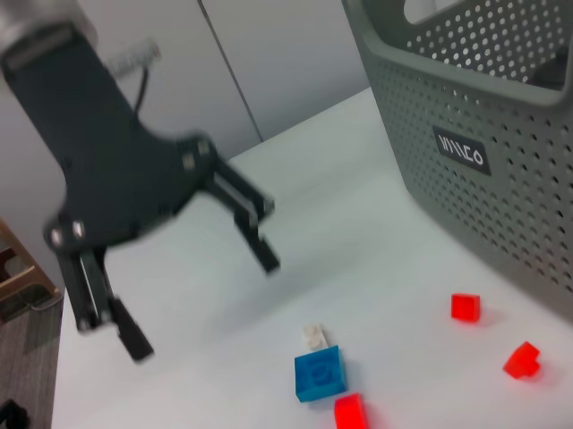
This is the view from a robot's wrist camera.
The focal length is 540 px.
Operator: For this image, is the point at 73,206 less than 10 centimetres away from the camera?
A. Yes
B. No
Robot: B
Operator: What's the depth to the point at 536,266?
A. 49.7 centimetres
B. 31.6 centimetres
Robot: B
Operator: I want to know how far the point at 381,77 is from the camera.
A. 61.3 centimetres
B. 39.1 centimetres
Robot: B
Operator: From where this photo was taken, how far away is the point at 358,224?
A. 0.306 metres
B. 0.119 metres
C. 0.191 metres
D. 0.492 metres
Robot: D
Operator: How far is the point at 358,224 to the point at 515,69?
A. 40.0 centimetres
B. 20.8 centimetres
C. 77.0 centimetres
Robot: B
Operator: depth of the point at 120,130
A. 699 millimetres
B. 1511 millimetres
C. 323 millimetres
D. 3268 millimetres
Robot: C
